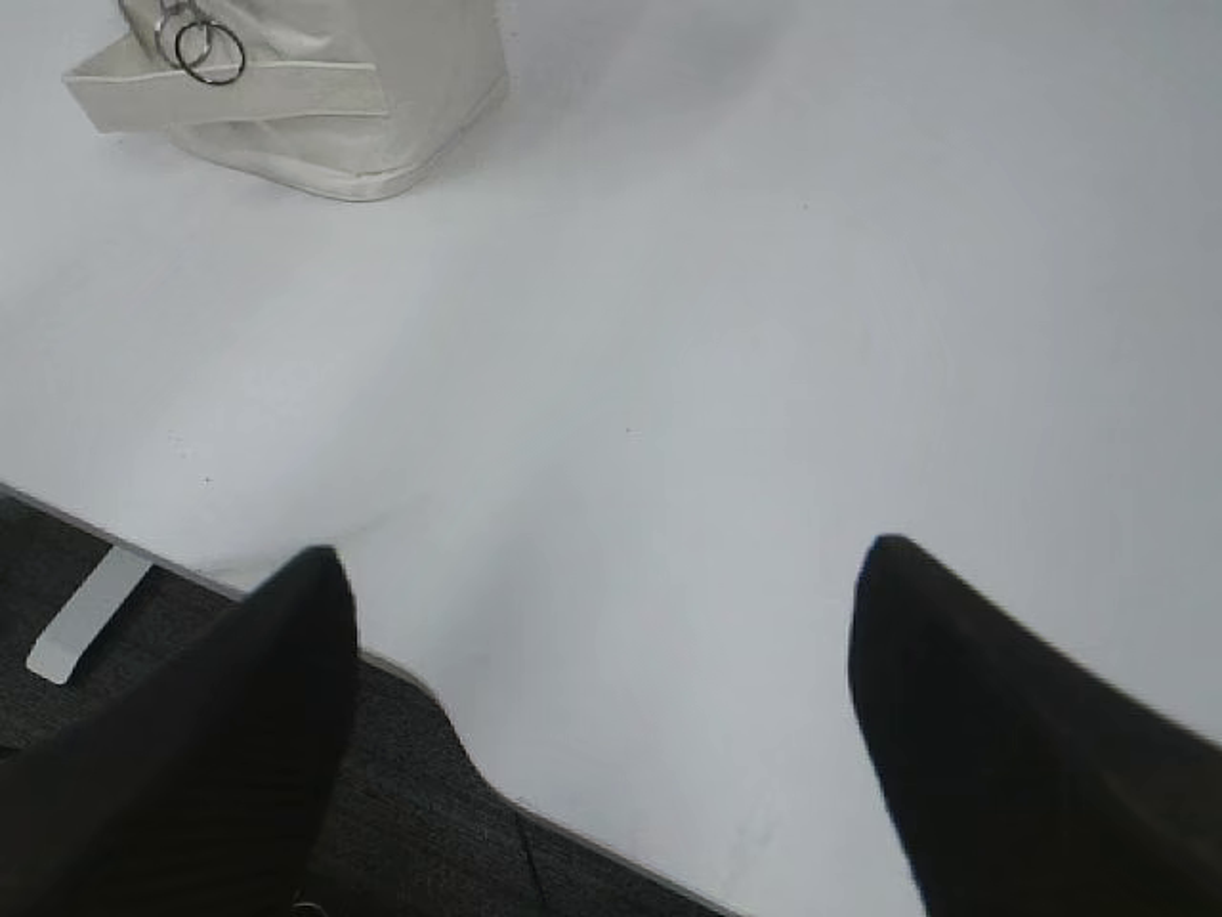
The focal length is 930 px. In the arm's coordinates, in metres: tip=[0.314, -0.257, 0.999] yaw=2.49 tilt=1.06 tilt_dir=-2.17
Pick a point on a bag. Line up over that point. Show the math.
Bag: pixel (325, 96)
Where the gripper would land: (654, 905)
Offset right in the image ≈ -0.139 m
Offset up in the image ≈ 0.338 m
Image right, in the arm's axes = (cos(yaw), sin(yaw)) = (cos(2.49), sin(2.49)) = (-0.795, 0.606)
Image up, in the arm's axes = (-sin(yaw), cos(yaw)) = (-0.606, -0.795)
Move = offset right × image right + offset up × image up = -0.139 × (-0.795, 0.606) + 0.338 × (-0.606, -0.795) = (-0.094, -0.353) m
Goal = tip + move = (0.314, -0.257) + (-0.094, -0.353) = (0.220, -0.610) m
Distance to move = √((-0.094)² + (-0.353)²) = 0.365 m
Lined up to begin with (within 0.02 m)? 0.365 ≥ 0.02, so no
